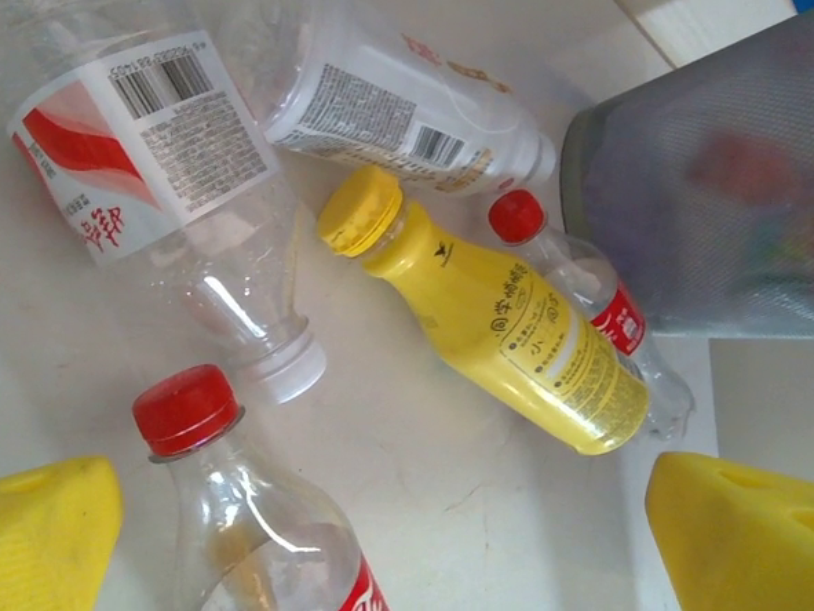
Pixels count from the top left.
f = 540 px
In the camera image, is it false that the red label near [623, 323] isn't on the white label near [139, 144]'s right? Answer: yes
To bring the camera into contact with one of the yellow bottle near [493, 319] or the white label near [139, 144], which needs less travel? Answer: the white label
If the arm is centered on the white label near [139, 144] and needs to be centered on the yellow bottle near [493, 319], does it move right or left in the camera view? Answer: right
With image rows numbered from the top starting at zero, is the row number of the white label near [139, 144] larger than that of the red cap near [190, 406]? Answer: no
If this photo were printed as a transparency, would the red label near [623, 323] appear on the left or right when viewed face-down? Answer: left
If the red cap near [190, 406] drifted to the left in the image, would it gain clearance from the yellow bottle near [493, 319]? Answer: yes
